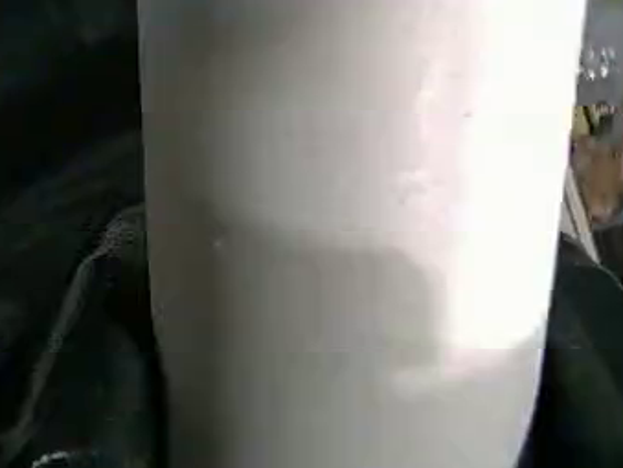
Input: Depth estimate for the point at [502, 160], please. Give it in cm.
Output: 6.4 centimetres.
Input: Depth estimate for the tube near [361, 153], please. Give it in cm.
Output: 6.0 centimetres.
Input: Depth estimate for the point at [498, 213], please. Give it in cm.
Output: 6.6 centimetres.
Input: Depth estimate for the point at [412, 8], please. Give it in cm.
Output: 5.6 centimetres.
